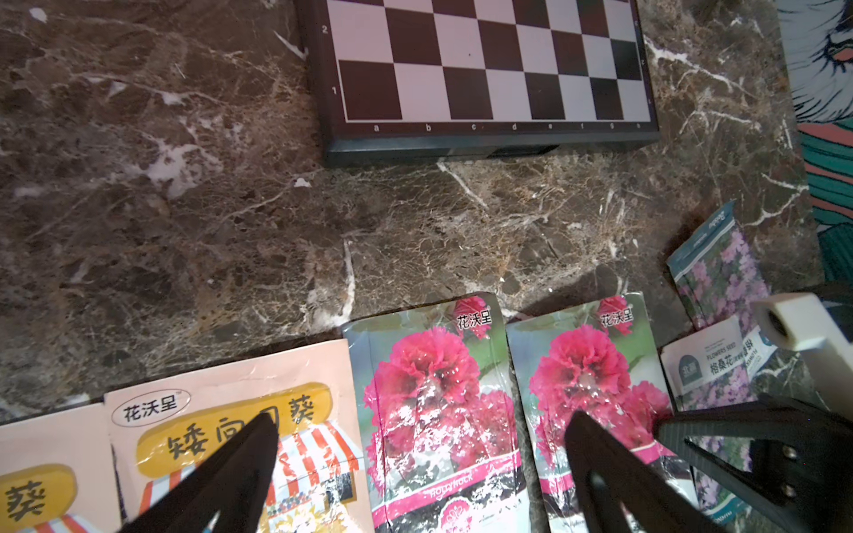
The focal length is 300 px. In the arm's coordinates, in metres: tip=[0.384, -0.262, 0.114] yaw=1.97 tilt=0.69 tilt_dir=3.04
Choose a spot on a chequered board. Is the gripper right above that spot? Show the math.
Chequered board: pixel (433, 60)
Spot straight below the gripper: (363, 368)
Error right in the picture ~ 0.034 m
Error up in the picture ~ 0.173 m
Picture right, in the arm's axes = (cos(yaw), sin(yaw)) = (cos(1.97), sin(1.97)) = (-0.389, 0.921)
Picture up, in the arm's axes = (-sin(yaw), cos(yaw)) = (-0.921, -0.389)
Move = error right * picture right + error up * picture up = 0.034 * (-0.389, 0.921) + 0.173 * (-0.921, -0.389) = (-0.173, -0.036) m
Target = tip + move = (0.384, -0.262) + (-0.173, -0.036) = (0.211, -0.298) m
Length of the move = sqrt((-0.173)**2 + (-0.036)**2) = 0.177 m
Lined up (within 0.02 m)? 0.177 >= 0.02, so no
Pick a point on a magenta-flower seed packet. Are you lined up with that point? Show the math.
Magenta-flower seed packet: pixel (428, 356)
Spot straight below the gripper: (363, 368)
Error right in the picture ~ 0.042 m
Error up in the picture ~ 0.004 m
Picture right, in the arm's axes = (cos(yaw), sin(yaw)) = (cos(1.97), sin(1.97)) = (-0.389, 0.921)
Picture up, in the arm's axes = (-sin(yaw), cos(yaw)) = (-0.921, -0.389)
Move = error right * picture right + error up * picture up = 0.042 * (-0.389, 0.921) + 0.004 * (-0.921, -0.389) = (-0.020, 0.037) m
Target = tip + move = (0.384, -0.262) + (-0.020, 0.037) = (0.364, -0.225) m
Length of the move = sqrt((-0.020)**2 + 0.037**2) = 0.042 m
Lined up (within 0.02 m)? 0.042 >= 0.02, so no
